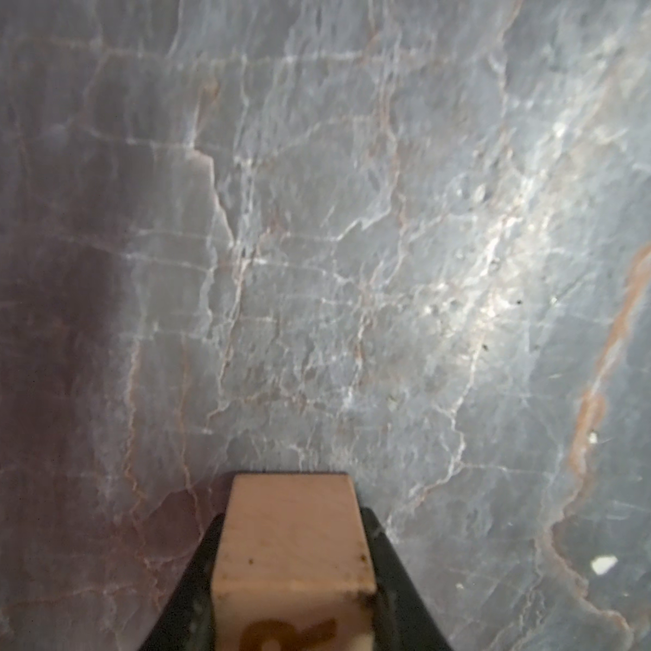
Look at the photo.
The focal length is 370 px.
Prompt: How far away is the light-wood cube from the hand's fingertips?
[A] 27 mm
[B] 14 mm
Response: [A]

